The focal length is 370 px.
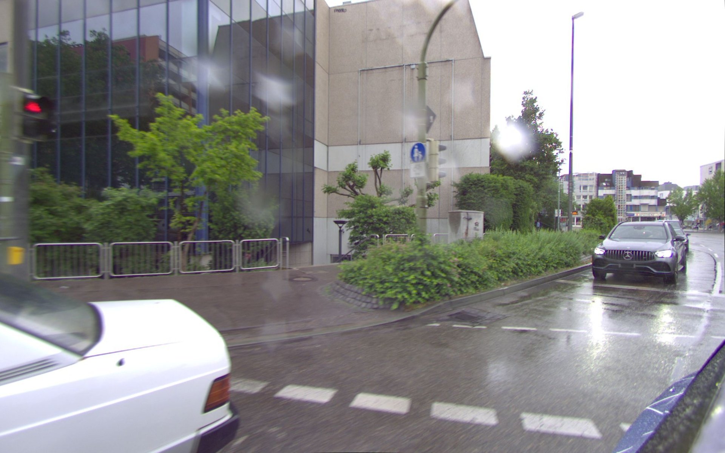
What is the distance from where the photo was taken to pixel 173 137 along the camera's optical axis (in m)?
9.26

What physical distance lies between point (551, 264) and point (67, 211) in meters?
13.8

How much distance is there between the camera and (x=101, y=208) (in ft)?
30.0

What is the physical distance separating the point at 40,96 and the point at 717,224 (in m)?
109

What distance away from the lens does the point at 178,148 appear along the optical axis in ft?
31.2

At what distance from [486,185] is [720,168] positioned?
7694 cm

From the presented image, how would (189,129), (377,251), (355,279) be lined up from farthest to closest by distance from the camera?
(189,129) > (377,251) > (355,279)

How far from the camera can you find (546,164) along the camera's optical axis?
30537 mm

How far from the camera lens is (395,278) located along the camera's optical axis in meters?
6.80

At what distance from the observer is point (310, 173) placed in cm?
2561

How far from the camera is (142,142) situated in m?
8.86

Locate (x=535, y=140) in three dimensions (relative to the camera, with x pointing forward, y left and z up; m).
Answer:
(31.37, -14.88, 6.58)

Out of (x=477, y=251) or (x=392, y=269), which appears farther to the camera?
(x=477, y=251)

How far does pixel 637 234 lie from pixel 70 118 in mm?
21840

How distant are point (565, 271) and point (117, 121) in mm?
12365

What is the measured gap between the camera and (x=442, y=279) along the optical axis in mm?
6981

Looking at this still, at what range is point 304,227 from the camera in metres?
25.8

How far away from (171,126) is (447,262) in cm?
727

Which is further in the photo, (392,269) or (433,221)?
(433,221)

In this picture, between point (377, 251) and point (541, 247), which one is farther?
point (541, 247)

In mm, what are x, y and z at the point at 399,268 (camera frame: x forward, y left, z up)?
(7125, -789, -847)

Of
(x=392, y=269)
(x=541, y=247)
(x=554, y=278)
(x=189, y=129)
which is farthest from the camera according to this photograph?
(x=541, y=247)

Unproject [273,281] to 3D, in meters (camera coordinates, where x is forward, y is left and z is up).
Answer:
(8.68, 1.96, -1.33)
